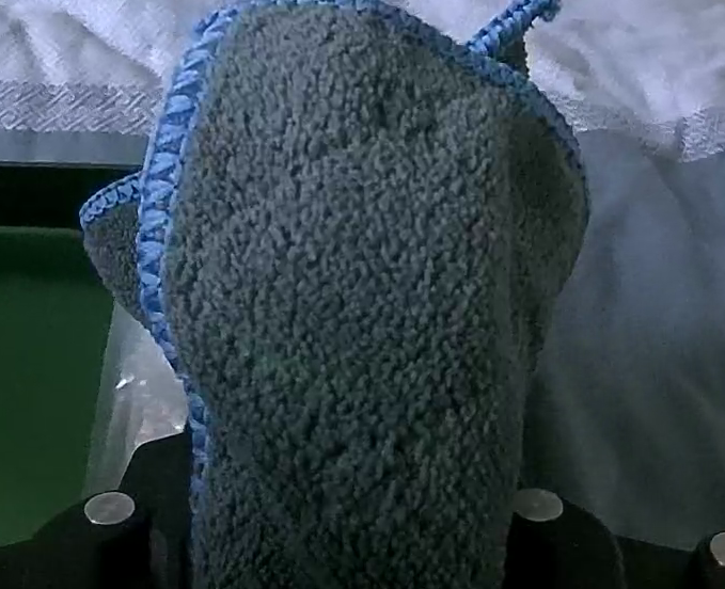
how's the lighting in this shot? dim, brighter toward the top
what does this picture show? A fluffy grey cloth with blue stitched edging fills the middle of the view between black gripper parts, with white and grey fabric behind it and a green surface at the left.
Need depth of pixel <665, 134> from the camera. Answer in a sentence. Its depth is about 13.0 inches.
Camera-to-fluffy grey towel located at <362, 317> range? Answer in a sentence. Its depth is about 2.8 inches.
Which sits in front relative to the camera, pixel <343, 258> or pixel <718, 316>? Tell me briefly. Pixel <343, 258>.
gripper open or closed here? can't tell, the view between the black parts is blocked
